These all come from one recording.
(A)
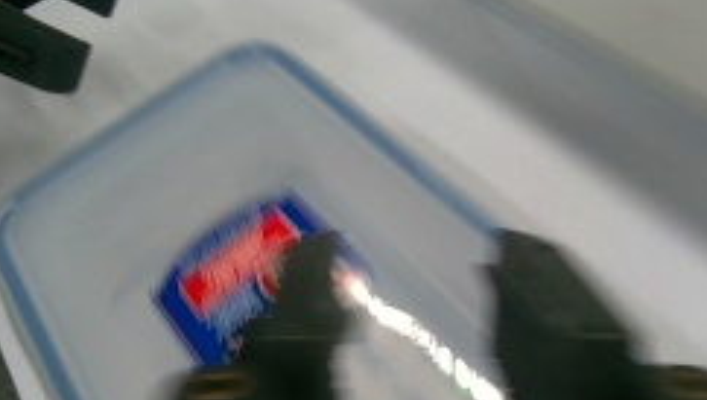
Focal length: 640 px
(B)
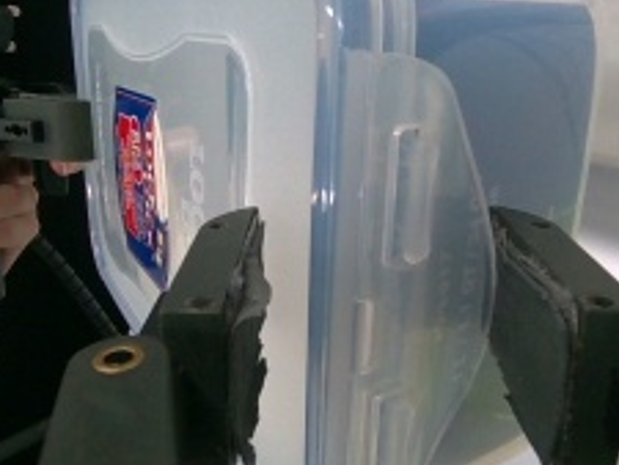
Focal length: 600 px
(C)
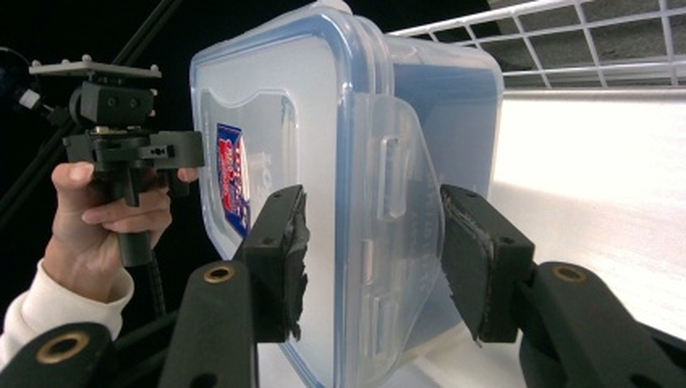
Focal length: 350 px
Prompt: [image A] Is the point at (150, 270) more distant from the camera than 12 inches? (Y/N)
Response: N

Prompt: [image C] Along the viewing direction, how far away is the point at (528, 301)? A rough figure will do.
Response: ~3 inches

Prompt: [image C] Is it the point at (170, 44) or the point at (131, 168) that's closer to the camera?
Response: The point at (131, 168)

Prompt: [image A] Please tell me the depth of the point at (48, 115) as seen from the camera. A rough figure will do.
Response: ~14 inches

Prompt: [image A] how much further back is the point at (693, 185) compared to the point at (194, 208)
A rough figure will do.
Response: ~2 inches

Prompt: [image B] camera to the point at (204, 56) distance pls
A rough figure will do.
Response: ~6 inches

